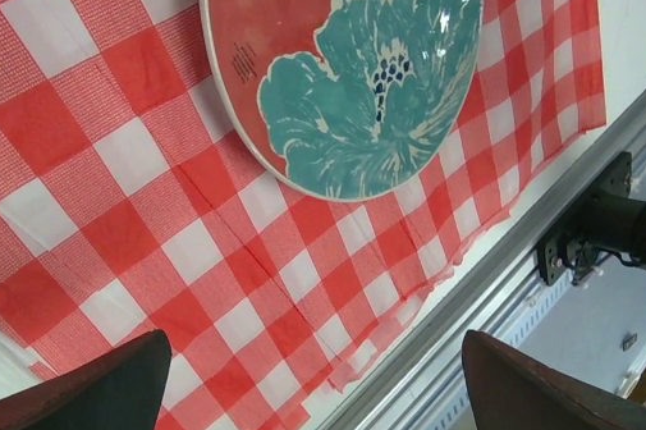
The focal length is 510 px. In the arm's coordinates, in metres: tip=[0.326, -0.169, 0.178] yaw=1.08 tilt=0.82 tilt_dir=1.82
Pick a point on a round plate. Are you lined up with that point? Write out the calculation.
Round plate: pixel (343, 68)
Where the gripper would land if lowered vertically: (114, 237)
Gap right in the picture ≈ 0.146 m
Gap up in the picture ≈ 0.086 m
Picture right, in the arm's axes = (cos(yaw), sin(yaw)) = (cos(1.08), sin(1.08)) = (0.471, 0.882)
Picture up, in the arm's axes = (-sin(yaw), cos(yaw)) = (-0.882, 0.471)
Move = gap right × picture right + gap up × picture up = 0.146 × (0.471, 0.882) + 0.086 × (-0.882, 0.471) = (-0.007, 0.169) m
Goal = tip + move = (0.326, -0.169) + (-0.007, 0.169) = (0.319, 0.000) m
Distance to move = √((-0.007)² + 0.169²) = 0.169 m
Lined up (within 0.02 m)? 0.169 ≥ 0.02, so no
